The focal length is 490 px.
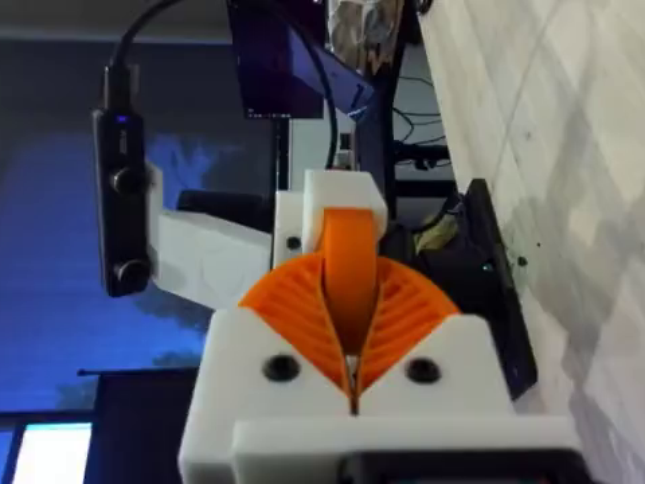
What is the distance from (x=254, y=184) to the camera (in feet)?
8.63

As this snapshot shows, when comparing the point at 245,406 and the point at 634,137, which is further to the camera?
the point at 634,137

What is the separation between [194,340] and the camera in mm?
2334

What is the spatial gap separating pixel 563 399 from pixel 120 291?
0.31 metres

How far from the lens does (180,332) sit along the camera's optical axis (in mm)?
2353

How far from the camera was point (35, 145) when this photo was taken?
9.184ft

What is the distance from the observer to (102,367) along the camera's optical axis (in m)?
2.27

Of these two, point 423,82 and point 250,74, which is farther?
point 423,82

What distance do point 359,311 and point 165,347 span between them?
231.8 centimetres

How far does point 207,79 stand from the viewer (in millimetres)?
3011

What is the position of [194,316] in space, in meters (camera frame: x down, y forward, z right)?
(0.357, 2.388, -0.613)

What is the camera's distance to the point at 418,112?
241.9 cm

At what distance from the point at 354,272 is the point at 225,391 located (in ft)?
0.21

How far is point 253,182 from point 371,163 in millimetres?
1698

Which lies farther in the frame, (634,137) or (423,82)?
(423,82)

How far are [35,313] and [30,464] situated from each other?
0.66m

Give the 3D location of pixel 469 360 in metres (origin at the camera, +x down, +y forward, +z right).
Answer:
(0.033, 0.135, 0.041)

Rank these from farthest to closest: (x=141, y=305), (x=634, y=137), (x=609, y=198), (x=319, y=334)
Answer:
(x=141, y=305), (x=609, y=198), (x=634, y=137), (x=319, y=334)

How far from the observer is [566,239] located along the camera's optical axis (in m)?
0.33

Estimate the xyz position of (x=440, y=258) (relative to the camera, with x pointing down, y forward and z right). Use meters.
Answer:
(0.015, 0.424, 0.102)

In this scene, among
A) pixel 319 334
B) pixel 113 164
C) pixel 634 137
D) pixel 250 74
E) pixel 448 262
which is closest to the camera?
pixel 319 334

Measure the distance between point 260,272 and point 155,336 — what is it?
221.5cm

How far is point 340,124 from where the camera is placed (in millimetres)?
2774
